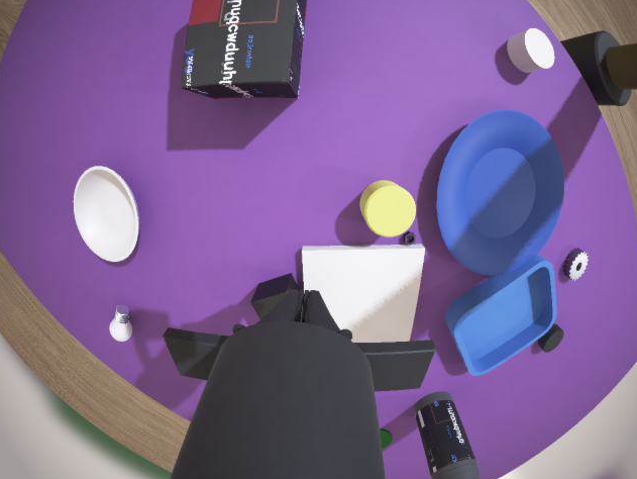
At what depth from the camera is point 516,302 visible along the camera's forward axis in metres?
0.240

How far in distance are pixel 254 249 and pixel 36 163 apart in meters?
0.312

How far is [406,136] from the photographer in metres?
0.192

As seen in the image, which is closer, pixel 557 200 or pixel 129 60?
pixel 129 60

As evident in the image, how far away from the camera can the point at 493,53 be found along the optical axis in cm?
16.0

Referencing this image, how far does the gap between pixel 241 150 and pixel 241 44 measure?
0.087m

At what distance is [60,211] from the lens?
21.8 centimetres

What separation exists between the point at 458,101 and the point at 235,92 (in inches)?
6.67

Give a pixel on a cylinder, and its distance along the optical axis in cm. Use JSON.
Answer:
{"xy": [388, 208], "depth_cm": 18.3}

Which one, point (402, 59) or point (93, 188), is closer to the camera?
point (402, 59)

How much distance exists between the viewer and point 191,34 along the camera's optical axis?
118 millimetres

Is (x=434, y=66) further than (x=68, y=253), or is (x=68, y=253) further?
(x=68, y=253)

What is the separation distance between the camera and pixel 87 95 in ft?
0.573

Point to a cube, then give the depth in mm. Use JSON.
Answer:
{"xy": [272, 293], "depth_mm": 210}

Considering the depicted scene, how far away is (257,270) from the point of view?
0.234 metres

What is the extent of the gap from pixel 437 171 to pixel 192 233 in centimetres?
21.4

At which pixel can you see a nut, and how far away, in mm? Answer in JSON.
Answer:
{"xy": [409, 242], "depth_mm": 218}

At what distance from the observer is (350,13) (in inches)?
6.20

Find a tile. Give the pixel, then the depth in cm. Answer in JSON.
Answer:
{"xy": [367, 287], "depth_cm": 22.7}

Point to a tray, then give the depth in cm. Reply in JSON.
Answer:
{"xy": [503, 315], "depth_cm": 24.6}

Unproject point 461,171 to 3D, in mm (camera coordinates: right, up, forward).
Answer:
(112, 53, 189)

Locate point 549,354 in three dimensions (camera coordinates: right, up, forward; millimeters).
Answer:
(347, -172, 278)

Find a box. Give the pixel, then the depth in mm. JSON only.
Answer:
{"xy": [244, 46], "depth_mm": 123}
